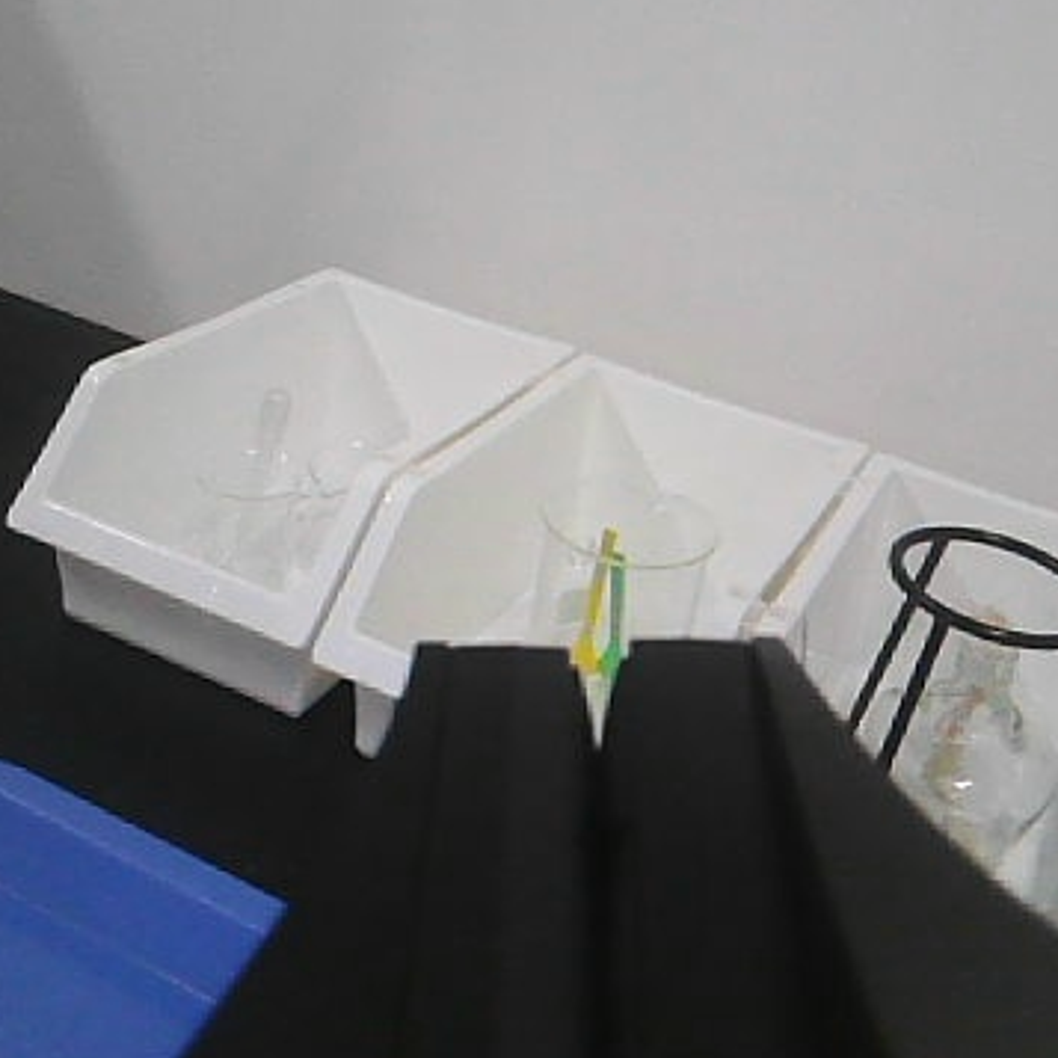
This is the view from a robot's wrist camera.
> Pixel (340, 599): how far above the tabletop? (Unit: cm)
7.6 centimetres
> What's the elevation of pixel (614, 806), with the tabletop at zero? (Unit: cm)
33.7 centimetres
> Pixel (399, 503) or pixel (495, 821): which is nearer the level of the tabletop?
Pixel (399, 503)
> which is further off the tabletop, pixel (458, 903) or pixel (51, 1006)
Pixel (458, 903)
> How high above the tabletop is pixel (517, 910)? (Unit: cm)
33.9 centimetres
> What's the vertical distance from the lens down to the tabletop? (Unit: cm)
40.1 centimetres
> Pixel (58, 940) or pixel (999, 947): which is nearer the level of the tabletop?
Pixel (58, 940)
